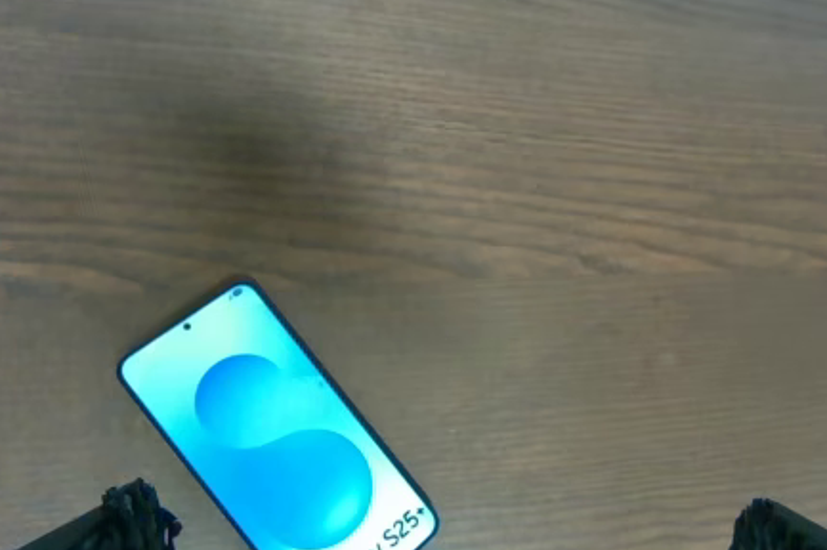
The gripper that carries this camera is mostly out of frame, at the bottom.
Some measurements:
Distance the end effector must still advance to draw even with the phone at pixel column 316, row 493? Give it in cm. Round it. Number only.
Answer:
15
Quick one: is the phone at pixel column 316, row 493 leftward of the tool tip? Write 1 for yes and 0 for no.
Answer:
1
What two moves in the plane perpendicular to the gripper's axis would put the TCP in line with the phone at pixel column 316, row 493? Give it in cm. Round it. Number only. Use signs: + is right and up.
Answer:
(-6, -13)
